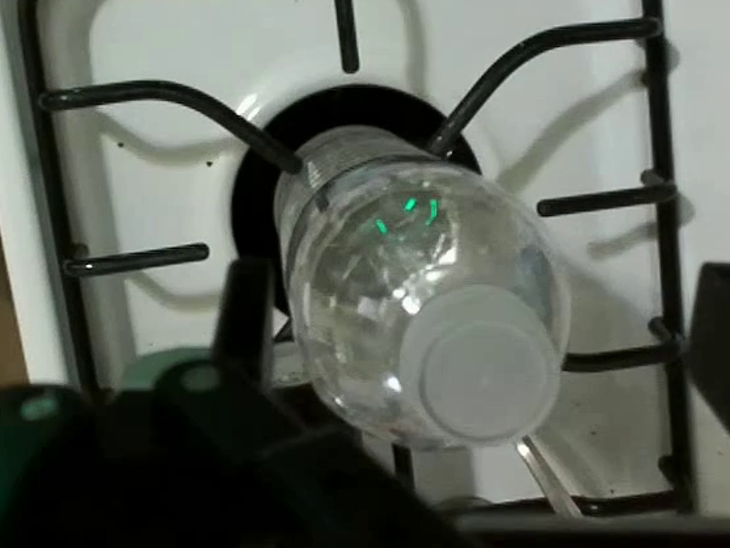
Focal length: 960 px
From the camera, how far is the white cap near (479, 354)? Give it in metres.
Its depth is about 0.175 metres.
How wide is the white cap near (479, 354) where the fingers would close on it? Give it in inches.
Maybe 1.2 inches.
